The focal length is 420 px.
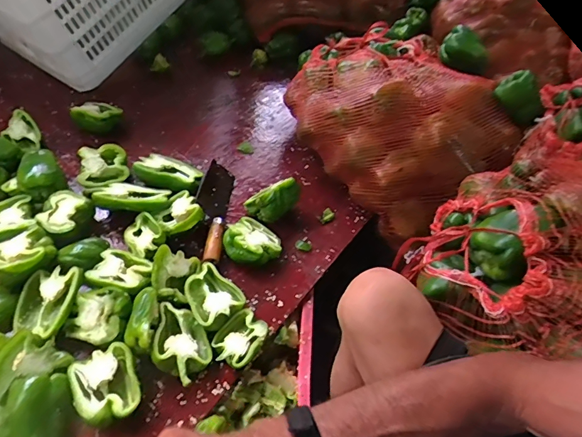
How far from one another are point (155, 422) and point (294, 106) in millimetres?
601

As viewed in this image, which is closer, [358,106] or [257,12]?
[358,106]

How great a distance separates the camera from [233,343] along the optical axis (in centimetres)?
58.8

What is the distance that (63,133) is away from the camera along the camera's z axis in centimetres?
85.7

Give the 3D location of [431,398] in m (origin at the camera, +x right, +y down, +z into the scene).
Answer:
(0.120, 0.154, 0.358)

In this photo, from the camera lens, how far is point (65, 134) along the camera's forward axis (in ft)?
2.809

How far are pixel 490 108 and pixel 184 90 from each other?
658 mm

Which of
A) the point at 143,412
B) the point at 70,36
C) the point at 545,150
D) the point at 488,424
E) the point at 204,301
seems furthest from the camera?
the point at 70,36

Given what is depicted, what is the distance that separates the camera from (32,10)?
77.3 cm

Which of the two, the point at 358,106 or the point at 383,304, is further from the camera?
the point at 358,106

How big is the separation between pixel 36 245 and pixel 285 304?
15.31 inches

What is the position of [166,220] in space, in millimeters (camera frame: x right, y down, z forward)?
(-214, 3, 722)

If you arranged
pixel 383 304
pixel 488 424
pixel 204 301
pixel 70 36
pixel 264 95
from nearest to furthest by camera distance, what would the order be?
1. pixel 488 424
2. pixel 383 304
3. pixel 204 301
4. pixel 70 36
5. pixel 264 95

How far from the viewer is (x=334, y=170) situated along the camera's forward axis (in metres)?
0.778

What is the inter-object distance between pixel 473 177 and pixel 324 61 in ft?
1.200

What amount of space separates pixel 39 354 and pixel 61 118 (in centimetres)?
53.5

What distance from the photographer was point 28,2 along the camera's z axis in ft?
2.487

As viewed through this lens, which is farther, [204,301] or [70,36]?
[70,36]

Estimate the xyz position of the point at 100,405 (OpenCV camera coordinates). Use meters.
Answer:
(-0.233, 0.229, 0.516)

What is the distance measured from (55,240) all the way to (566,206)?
0.723 metres

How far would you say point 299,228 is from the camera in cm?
76.6

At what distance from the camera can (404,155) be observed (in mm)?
723

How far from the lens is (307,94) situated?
79.3 centimetres
